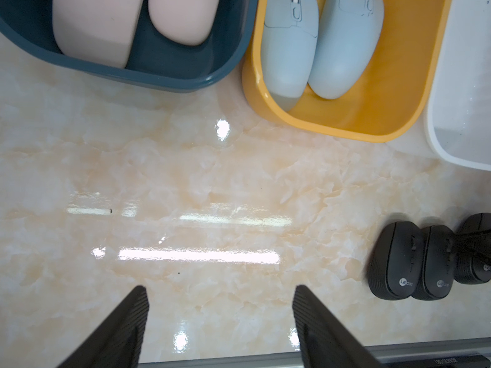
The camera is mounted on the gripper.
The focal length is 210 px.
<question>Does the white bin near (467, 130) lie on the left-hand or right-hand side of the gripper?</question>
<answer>Right!</answer>
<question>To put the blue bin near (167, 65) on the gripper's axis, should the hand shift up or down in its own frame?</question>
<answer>For pointing at the blue bin near (167, 65), the required vertical shift in gripper coordinates is up.</answer>
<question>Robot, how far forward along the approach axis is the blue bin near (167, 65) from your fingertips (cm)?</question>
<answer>Approx. 16 centimetres.</answer>
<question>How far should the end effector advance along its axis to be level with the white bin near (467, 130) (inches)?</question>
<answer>Around 8 inches forward.</answer>
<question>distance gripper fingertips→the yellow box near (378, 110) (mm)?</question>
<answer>That's about 231 millimetres.</answer>
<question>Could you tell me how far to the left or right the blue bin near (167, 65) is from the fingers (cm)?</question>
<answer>Roughly 5 centimetres to the left for the blue bin near (167, 65).</answer>
